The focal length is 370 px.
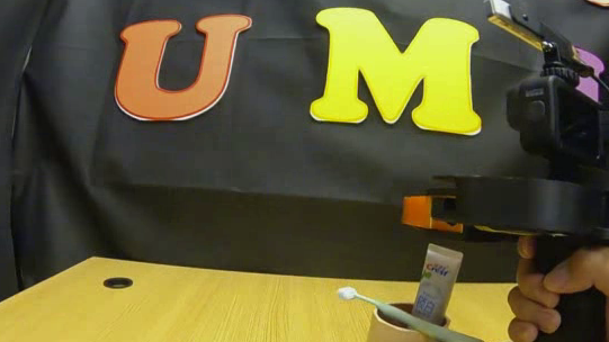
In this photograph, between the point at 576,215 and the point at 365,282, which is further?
the point at 365,282

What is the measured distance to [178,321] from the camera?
0.406 m

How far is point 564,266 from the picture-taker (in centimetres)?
15.1

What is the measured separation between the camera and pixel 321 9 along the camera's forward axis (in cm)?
70.5

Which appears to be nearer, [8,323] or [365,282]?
[8,323]

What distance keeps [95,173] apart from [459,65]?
0.804 m

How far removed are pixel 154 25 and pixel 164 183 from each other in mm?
415

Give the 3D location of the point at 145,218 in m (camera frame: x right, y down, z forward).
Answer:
(-0.319, 0.098, 0.668)

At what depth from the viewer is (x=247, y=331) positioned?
1.306ft

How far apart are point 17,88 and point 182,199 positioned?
1.771 ft

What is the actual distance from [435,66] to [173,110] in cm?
53.7

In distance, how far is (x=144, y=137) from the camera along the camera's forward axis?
68.1cm

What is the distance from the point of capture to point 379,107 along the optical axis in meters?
0.688

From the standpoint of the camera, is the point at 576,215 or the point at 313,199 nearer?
the point at 576,215

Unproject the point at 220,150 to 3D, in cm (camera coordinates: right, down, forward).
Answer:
(-16.1, -4.9, 68.3)

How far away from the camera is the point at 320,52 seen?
70.1cm

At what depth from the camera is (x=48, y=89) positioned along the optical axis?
26.16 inches
